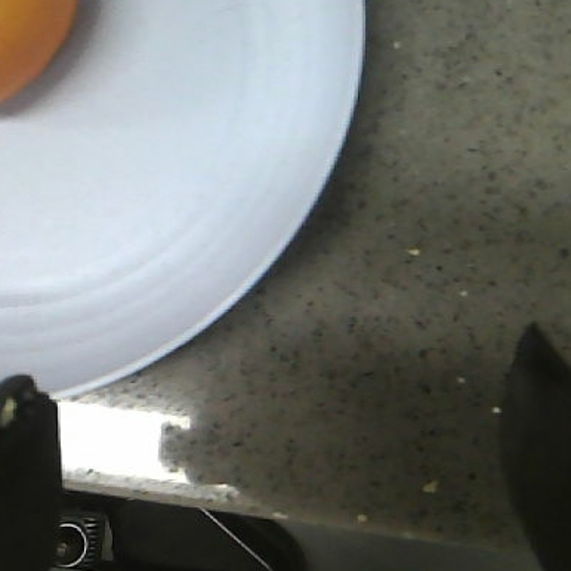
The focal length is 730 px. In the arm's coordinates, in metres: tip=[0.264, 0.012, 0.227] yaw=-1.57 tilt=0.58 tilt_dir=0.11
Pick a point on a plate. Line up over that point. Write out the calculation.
Plate: at (56, 234)
Where the gripper would land: (305, 405)
Offset right in the image: about -0.081 m
Offset up in the image: about 0.057 m
Image right, in the arm's axes = (cos(yaw), sin(yaw)) = (cos(-1.57), sin(-1.57)) = (0.001, -1.000)
Image up, in the arm's axes = (-sin(yaw), cos(yaw)) = (1.000, 0.001)
Move = offset right * image right + offset up * image up = -0.081 * (0.001, -1.000) + 0.057 * (1.000, 0.001) = (0.057, 0.081) m
New position = tip + move = (0.264, 0.012) + (0.057, 0.081) = (0.321, 0.093) m
Length of the move = sqrt(0.057^2 + 0.081^2) = 0.099 m
Lined up already (within 0.02 m)? 0.099 >= 0.02, so no
